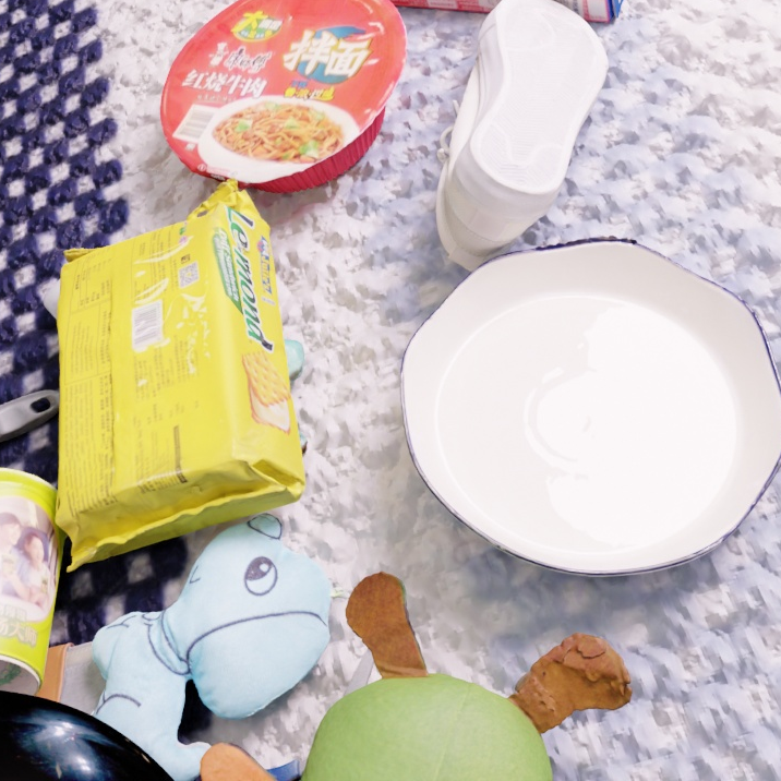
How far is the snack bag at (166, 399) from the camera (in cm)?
65.4
